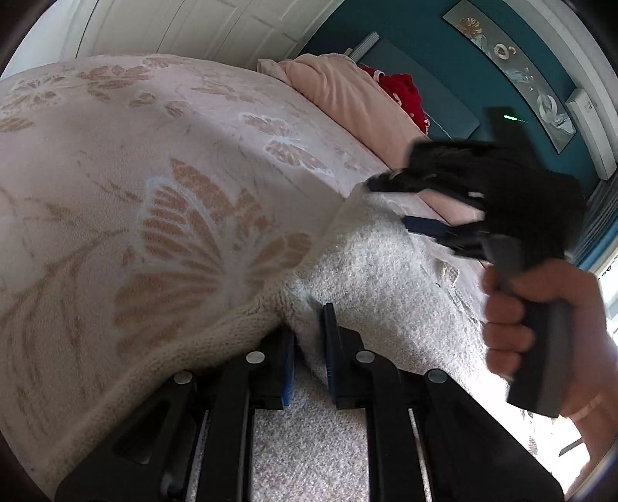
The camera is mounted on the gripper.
- farther from camera (point (x=266, y=433) vs point (x=218, y=299)): point (x=218, y=299)
- point (x=267, y=129) z distance from camera: 25 cm
- larger camera distance point (x=435, y=214) or point (x=269, y=134): point (x=435, y=214)
- point (x=443, y=108) camera distance: 117 cm
